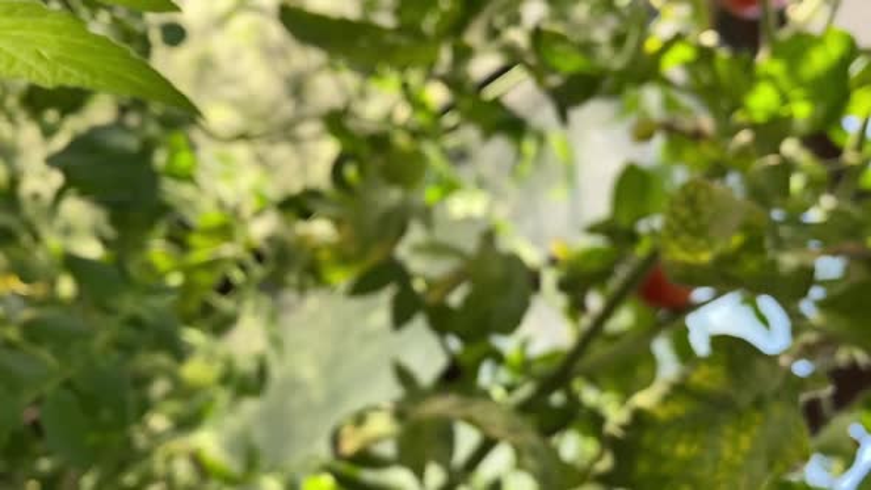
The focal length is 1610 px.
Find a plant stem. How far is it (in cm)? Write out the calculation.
Pixel: (591, 332)
Edges: (524, 409), (654, 253)
Apparent span = √((654 − 524)² + (409 − 253)²) = 203 px
True span ≈ 9.8 cm
Depth = focal length × true span ÷ apparent span = 1610 × 9.8 ÷ 203 = 77.7 cm
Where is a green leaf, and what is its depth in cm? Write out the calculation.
Pixel: (357, 40)
Edges: (281, 21), (434, 58)
Apparent span = √((434 − 281)² + (58 − 21)²) = 157 px
True span ≈ 7.0 cm
Depth = focal length × true span ÷ apparent span = 1610 × 7.0 ÷ 157 = 71.8 cm
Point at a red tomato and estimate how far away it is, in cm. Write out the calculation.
Pixel: (663, 291)
Edges: (642, 282), (688, 304)
Apparent span = √((688 − 642)² + (304 − 282)²) = 51 px
True span ≈ 2.9 cm
Depth = focal length × true span ÷ apparent span = 1610 × 2.9 ÷ 51 = 91.5 cm
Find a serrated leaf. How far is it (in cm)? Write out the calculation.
Pixel: (803, 80)
Edges: (750, 120), (854, 42)
Apparent span = √((854 − 750)² + (120 − 42)²) = 130 px
True span ≈ 5.6 cm
Depth = focal length × true span ÷ apparent span = 1610 × 5.6 ÷ 130 = 69.4 cm
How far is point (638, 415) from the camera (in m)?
0.658
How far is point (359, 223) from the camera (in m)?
0.817
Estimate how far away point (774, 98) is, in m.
0.707
